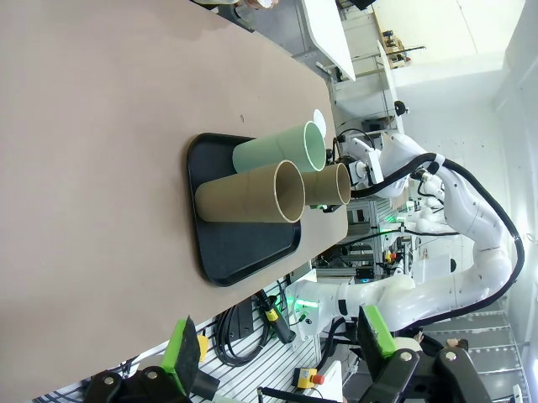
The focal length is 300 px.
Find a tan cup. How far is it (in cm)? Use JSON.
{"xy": [266, 193], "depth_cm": 38.7}
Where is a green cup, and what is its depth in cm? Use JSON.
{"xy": [299, 144], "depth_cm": 47.7}
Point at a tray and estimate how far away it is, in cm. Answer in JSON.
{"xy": [234, 249], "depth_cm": 54.8}
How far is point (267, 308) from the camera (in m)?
0.817
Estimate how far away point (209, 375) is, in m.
0.622
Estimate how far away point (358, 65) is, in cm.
370.4
